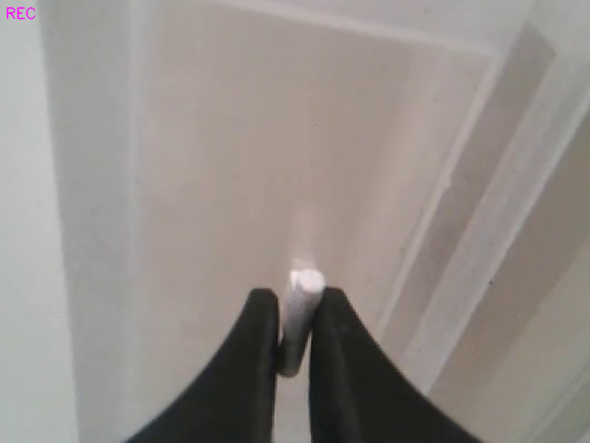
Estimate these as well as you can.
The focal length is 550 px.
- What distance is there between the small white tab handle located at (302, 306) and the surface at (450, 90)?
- Around 0.071 meters.
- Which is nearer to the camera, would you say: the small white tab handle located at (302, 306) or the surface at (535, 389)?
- It looks like the small white tab handle located at (302, 306) is nearer.
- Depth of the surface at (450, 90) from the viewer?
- It's about 0.139 meters away.
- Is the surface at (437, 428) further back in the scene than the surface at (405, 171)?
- No
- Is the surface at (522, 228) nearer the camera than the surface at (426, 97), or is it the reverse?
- It's the surface at (426, 97).
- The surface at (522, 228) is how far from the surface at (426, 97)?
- I get 0.056 meters.
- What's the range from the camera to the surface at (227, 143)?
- Around 0.148 meters.
